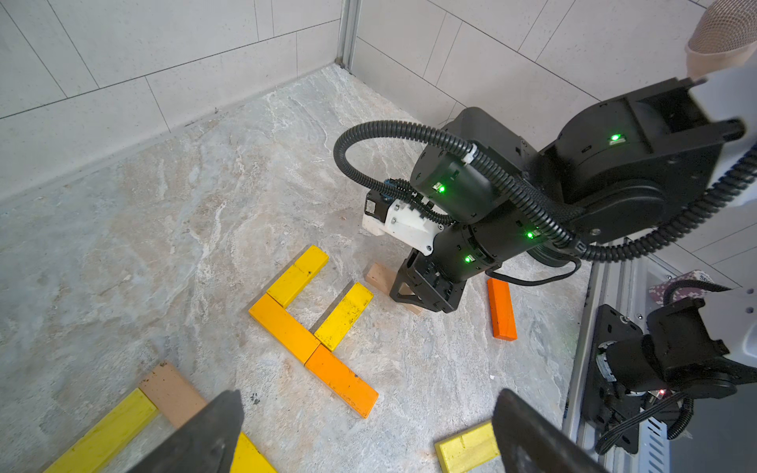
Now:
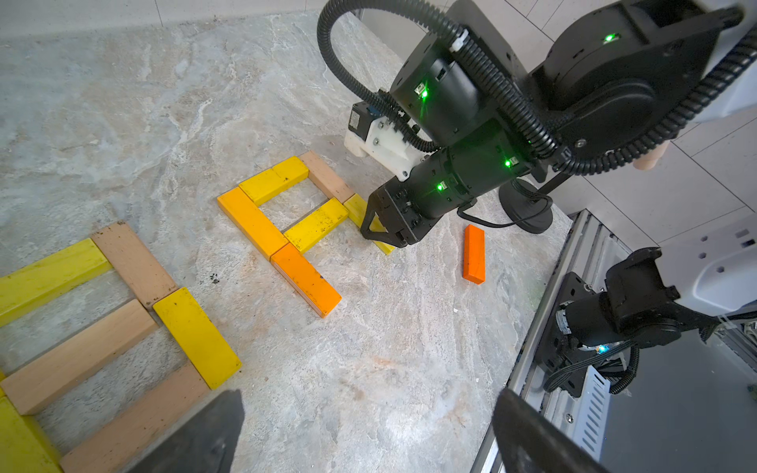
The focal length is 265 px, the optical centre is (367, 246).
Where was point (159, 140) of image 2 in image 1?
[184, 259]
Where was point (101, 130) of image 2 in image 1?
[132, 263]
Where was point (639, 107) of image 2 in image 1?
moved
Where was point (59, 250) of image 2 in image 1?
[111, 402]
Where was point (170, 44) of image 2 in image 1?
[181, 153]
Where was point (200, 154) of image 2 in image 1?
[223, 265]
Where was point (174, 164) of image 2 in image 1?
[201, 282]
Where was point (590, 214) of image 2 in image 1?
hidden
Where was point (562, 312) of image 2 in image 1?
[603, 357]
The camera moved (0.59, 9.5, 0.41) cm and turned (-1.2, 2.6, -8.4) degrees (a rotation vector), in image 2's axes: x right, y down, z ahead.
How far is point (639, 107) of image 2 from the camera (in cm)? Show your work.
Match in image 1: it moved, so can't triangulate
Estimated depth ≈ 15.1 cm
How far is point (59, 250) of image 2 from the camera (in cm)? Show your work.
Match in image 1: (111, 402)
Lens distortion: small, but non-square pixels can throw off triangulation
Estimated depth ≈ 24.3 cm
